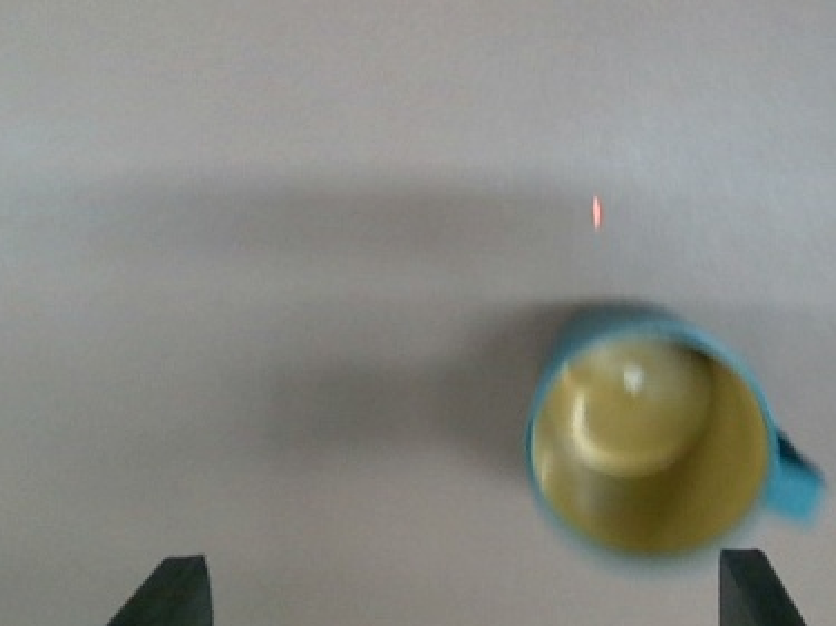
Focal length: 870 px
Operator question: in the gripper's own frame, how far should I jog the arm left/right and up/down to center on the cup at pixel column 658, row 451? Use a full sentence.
In the gripper's frame, pointing the fingers straight at the cup at pixel column 658, row 451 calls for a shift of 71 mm to the right and 49 mm down.
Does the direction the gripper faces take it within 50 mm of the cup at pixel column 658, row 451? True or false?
false
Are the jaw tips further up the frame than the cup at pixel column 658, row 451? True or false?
False.
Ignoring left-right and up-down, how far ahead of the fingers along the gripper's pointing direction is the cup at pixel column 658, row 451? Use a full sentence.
Along the gripper's pointing direction, the cup at pixel column 658, row 451 lies ahead of the fingertips by 201 mm.
